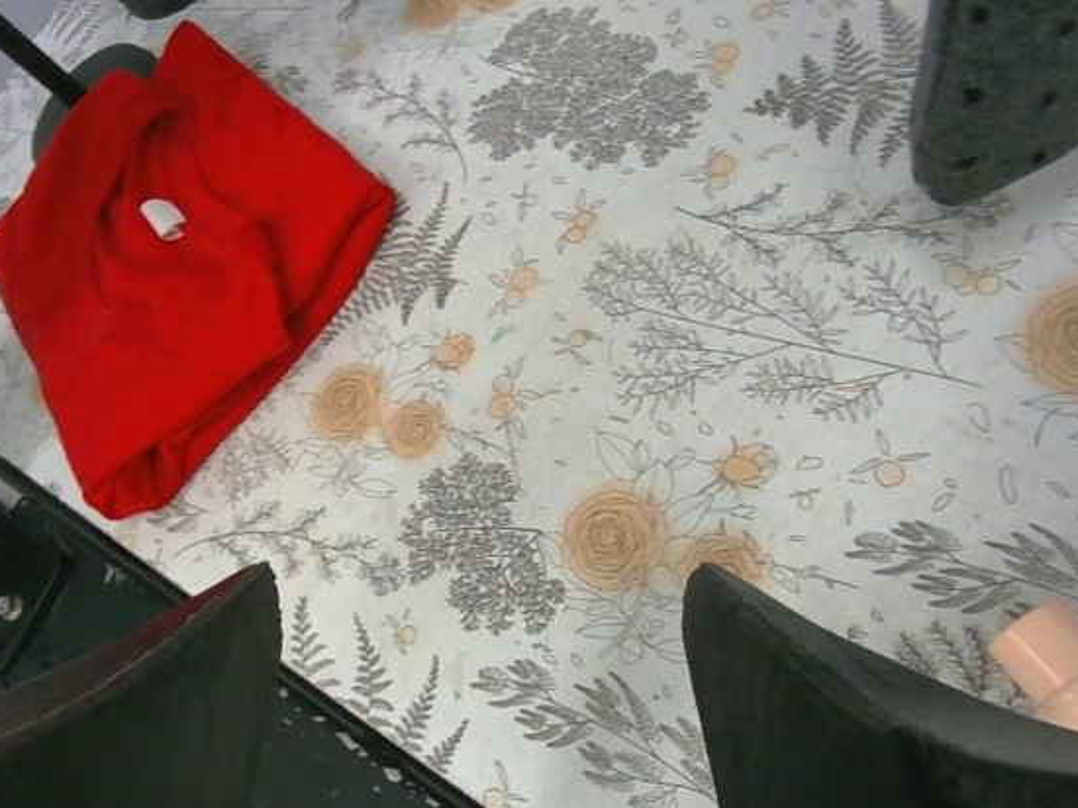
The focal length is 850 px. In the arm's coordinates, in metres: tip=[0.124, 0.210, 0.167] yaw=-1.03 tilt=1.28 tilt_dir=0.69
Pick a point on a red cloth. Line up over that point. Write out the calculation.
Red cloth: at (167, 328)
Where the gripper would land: (690, 692)
Error right in the picture ≈ -0.236 m
Error up in the picture ≈ 0.185 m
Picture right, in the arm's axes = (cos(yaw), sin(yaw)) = (cos(-1.03), sin(-1.03)) = (0.515, -0.857)
Picture up, in the arm's axes = (-sin(yaw), cos(yaw)) = (0.857, 0.515)
Move = error right × picture right + error up × picture up = -0.236 × (0.515, -0.857) + 0.185 × (0.857, 0.515) = (0.037, 0.298) m
Target = tip + move = (0.124, 0.210) + (0.037, 0.298) = (0.161, 0.508) m
Distance to move = √(0.037² + 0.298²) = 0.300 m
Lined up before moving (within 0.02 m)? 0.300 ≥ 0.02, so no
